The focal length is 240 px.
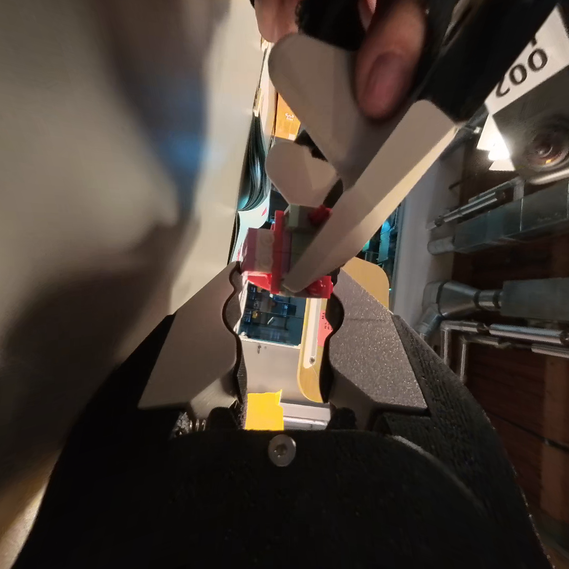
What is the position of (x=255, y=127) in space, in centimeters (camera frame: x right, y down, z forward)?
(-3.1, -16.6, 25.3)

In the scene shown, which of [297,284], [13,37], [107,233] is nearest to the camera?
[13,37]

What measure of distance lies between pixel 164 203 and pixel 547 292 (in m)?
2.63

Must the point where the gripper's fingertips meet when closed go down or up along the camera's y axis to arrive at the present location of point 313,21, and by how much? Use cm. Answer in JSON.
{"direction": "up", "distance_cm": 7.3}

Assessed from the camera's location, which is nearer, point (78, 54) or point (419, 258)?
point (78, 54)

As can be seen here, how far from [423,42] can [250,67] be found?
0.18m

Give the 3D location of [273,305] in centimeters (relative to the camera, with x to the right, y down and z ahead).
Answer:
(-21.4, 39.1, 446.9)

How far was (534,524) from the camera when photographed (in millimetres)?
1796

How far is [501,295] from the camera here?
2.14m

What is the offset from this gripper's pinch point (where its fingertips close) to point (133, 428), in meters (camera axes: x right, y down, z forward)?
(-0.036, 0.048, -0.095)

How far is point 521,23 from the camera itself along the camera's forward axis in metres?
0.06

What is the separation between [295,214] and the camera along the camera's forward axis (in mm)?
84

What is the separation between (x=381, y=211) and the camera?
7.3cm

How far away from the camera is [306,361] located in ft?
1.55

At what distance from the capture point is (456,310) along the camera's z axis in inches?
102.06

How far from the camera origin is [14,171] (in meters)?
0.04

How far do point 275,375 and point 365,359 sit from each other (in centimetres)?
434.9

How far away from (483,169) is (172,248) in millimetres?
3893

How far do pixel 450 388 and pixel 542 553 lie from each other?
0.03 meters

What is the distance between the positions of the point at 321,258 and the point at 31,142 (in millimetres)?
68

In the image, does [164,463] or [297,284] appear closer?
[164,463]

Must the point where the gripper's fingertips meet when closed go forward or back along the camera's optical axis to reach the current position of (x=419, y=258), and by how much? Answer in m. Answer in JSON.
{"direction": "forward", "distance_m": 2.960}

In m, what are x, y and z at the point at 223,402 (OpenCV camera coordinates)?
(-0.018, 0.035, 0.071)

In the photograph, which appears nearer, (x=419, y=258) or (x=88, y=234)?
(x=88, y=234)

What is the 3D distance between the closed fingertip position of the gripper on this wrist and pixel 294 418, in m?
4.71

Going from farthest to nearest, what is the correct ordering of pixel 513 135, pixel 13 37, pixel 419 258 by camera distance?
1. pixel 419 258
2. pixel 513 135
3. pixel 13 37

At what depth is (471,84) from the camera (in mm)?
65
